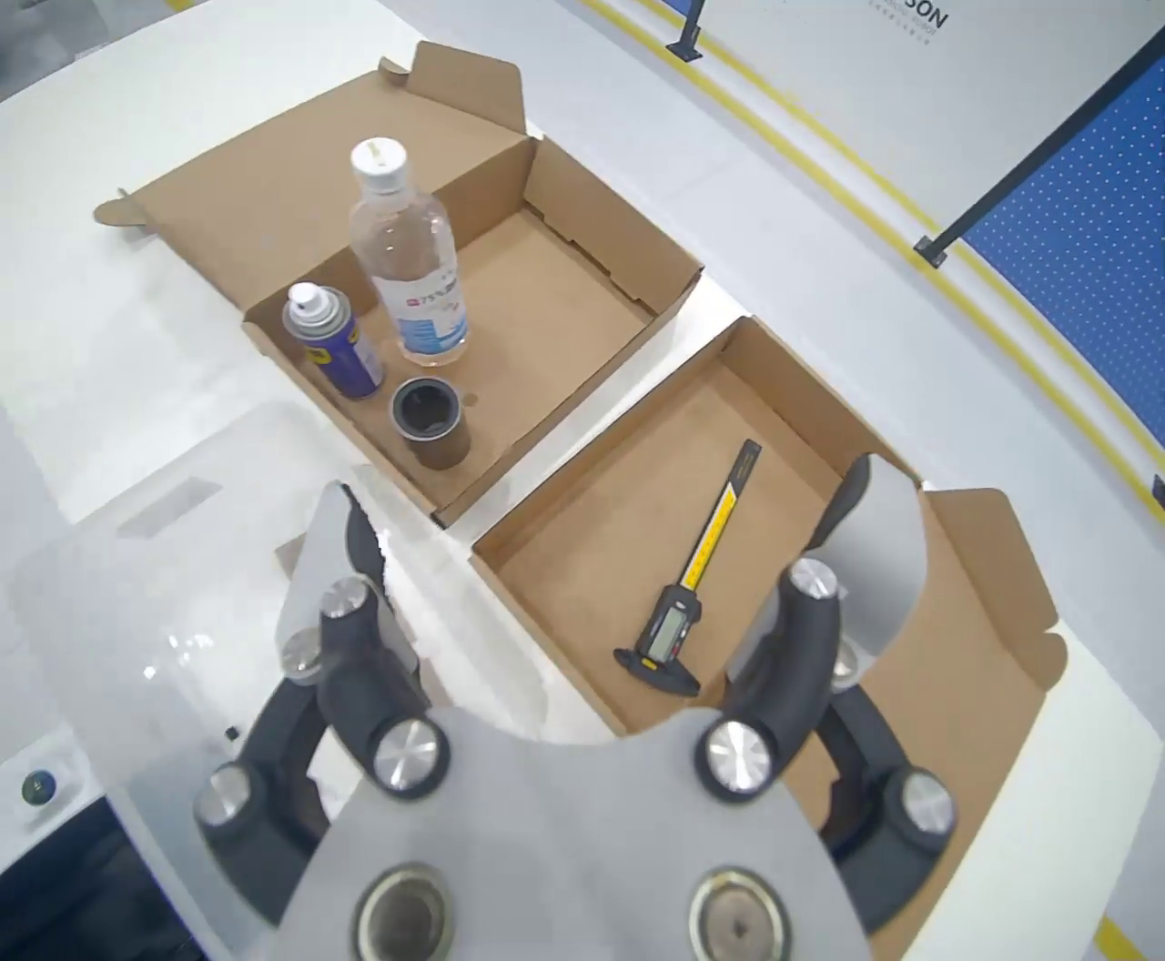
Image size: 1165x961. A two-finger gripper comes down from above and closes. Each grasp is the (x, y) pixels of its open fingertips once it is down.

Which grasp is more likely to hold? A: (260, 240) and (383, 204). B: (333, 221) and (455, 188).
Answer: B

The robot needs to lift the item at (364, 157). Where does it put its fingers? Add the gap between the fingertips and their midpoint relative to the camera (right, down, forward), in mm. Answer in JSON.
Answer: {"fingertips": [[337, 208], [452, 194]], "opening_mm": 70, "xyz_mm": [-111, -156, 254]}

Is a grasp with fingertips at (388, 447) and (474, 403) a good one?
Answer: Yes

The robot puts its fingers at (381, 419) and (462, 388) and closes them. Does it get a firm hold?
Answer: Yes

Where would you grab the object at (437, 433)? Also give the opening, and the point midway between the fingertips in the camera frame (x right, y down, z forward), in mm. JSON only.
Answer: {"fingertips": [[389, 441], [474, 408]], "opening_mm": 69, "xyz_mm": [-114, -29, 336]}

